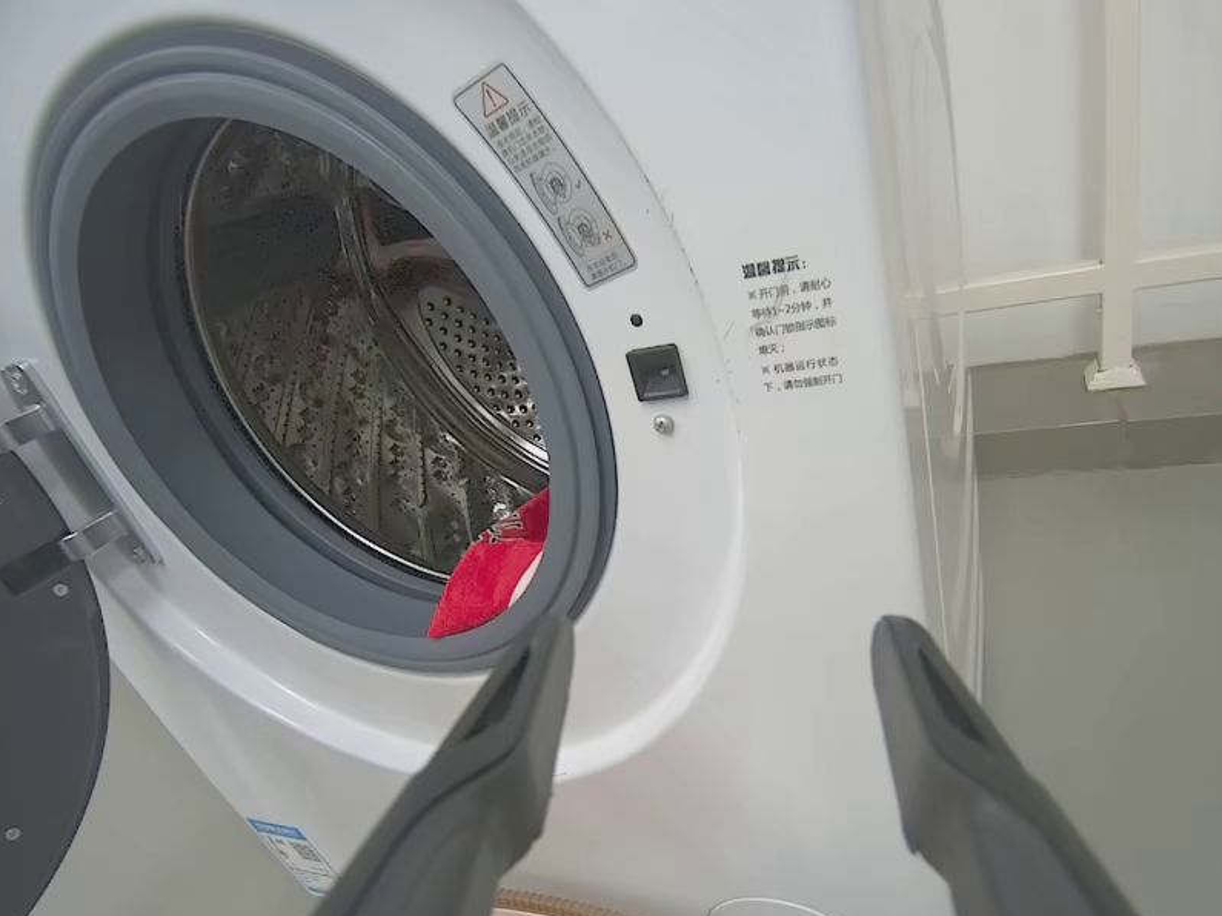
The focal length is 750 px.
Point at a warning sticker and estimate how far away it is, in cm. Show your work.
Position in the image: (497, 106)
Edge pixels: (479, 80), (617, 274)
Apparent size = √((617 - 479)² + (274 - 80)²) = 238 px
Actual size ≈ 7.8 cm
Depth = focal length · actual size / apparent size = 750 · 7.8 / 238 = 24.6 cm
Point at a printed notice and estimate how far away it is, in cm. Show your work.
Position in the image: (792, 295)
Edge pixels: (785, 255), (798, 390)
Apparent size = √((798 - 785)² + (390 - 255)²) = 136 px
Actual size ≈ 4.4 cm
Depth = focal length · actual size / apparent size = 750 · 4.4 / 136 = 24.3 cm
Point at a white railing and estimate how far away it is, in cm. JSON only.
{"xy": [1133, 268], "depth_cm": 86.0}
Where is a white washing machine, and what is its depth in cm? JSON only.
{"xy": [361, 249], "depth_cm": 65.8}
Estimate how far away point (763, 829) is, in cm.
39.5
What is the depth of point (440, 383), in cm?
71.7
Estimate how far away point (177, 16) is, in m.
0.272
